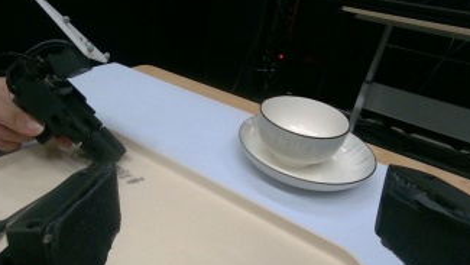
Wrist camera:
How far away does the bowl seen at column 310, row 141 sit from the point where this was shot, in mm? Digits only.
349
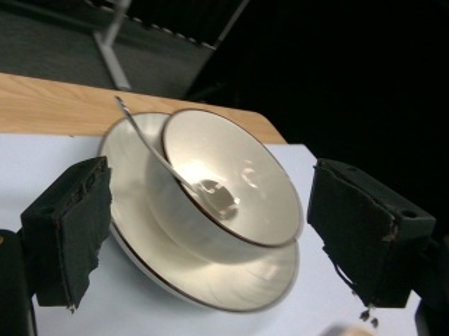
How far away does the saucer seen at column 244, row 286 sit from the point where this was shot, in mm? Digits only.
216
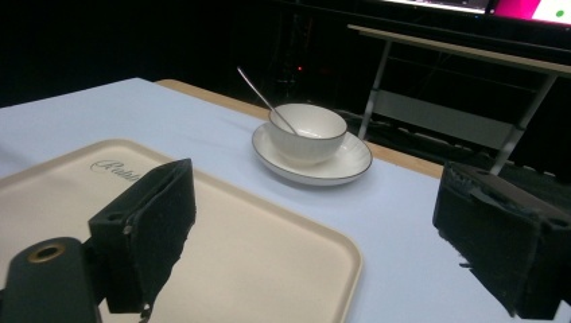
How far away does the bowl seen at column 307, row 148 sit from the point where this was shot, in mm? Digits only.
378
